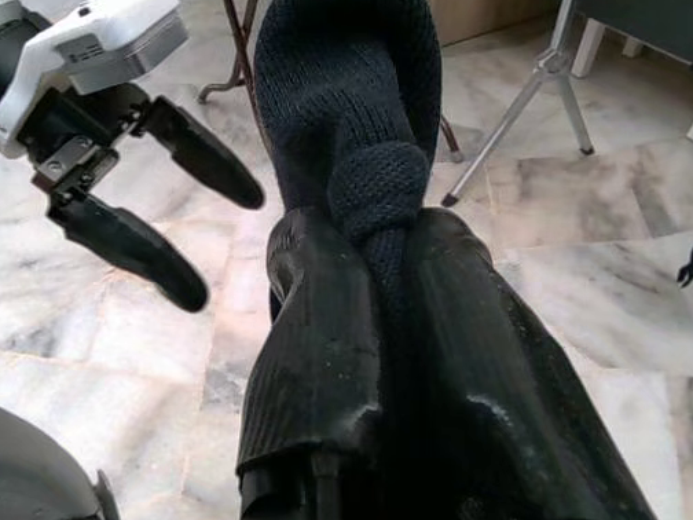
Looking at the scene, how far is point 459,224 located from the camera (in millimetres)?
83

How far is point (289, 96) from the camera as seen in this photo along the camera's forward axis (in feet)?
0.31

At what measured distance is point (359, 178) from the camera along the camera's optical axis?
0.08 m

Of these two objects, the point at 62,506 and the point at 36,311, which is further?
the point at 36,311

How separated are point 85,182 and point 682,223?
1.28 meters

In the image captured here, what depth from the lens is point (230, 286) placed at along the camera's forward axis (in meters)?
1.09

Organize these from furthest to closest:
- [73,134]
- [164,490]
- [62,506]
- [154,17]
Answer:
[164,490], [62,506], [73,134], [154,17]

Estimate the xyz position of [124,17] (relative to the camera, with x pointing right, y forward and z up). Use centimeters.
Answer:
(-7.8, 19.0, 8.6)

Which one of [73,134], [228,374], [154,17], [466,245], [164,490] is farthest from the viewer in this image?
[228,374]

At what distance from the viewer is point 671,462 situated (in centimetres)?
87.3

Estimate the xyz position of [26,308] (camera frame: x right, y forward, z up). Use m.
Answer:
(-0.621, 1.044, -0.095)

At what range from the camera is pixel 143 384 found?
0.95 metres

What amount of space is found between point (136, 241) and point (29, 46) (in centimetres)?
8.7

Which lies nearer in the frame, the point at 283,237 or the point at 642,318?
the point at 283,237

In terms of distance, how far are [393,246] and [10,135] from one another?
0.689ft

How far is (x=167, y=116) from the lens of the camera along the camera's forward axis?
0.27 metres

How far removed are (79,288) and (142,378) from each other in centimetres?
26.4

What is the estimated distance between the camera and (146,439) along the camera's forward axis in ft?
2.90

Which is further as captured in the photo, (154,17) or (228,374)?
(228,374)

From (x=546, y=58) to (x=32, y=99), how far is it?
1080mm

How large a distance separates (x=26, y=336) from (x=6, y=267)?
198 mm

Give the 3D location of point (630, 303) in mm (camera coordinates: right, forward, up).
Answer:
(535, 1060, -82)

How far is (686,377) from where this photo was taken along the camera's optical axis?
96.4cm
